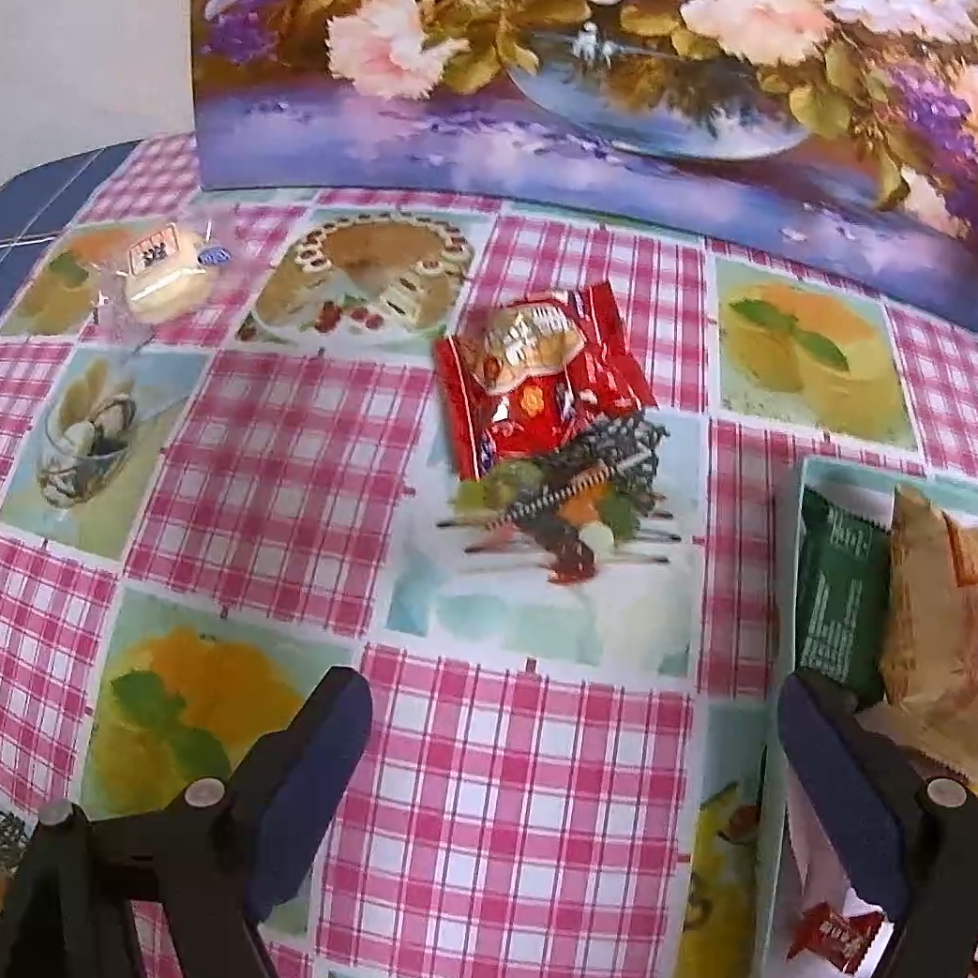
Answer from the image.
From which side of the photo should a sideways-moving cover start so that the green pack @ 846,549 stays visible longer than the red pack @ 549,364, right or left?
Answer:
Left
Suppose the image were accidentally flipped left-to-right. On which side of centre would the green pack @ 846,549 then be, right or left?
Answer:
Left
